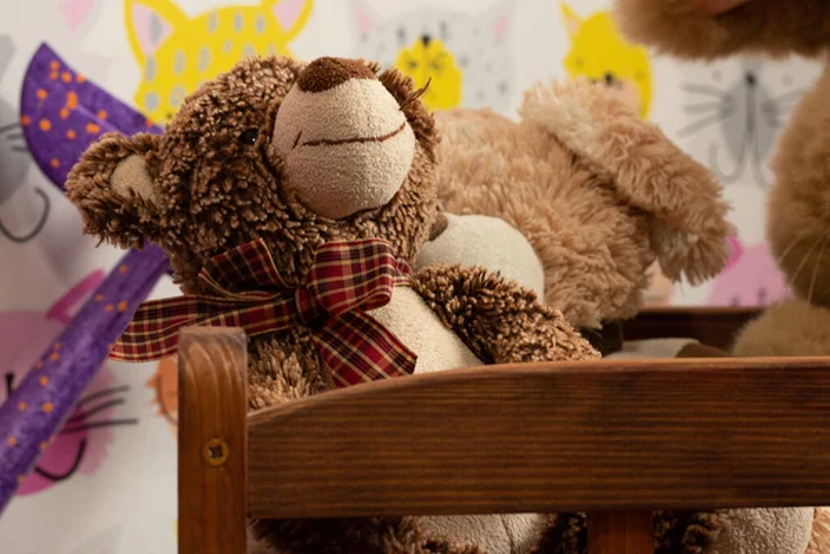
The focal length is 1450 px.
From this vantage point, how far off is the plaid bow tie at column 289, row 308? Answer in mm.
That's 636 millimetres.
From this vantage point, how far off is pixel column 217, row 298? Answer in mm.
That's 637 millimetres.
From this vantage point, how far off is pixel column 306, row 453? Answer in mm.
That's 548 millimetres.
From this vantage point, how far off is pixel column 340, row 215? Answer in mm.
That's 637 millimetres.
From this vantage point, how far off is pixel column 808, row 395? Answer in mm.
That's 566 millimetres.
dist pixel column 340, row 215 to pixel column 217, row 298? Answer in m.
It's about 0.07 metres.
